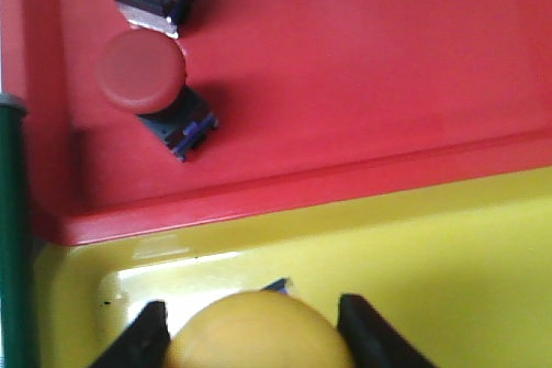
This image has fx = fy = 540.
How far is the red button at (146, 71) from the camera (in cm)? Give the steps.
Physical size ≈ 3.7 cm
Endpoints: (97, 71), (184, 71)
Apparent size = 184 - 97 = 87 px
Depth = focal length · physical size / apparent size = 540 · 3.7 / 87 = 23.0 cm
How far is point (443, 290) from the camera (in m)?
0.27
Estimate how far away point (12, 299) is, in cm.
22.3
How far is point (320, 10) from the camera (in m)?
0.31
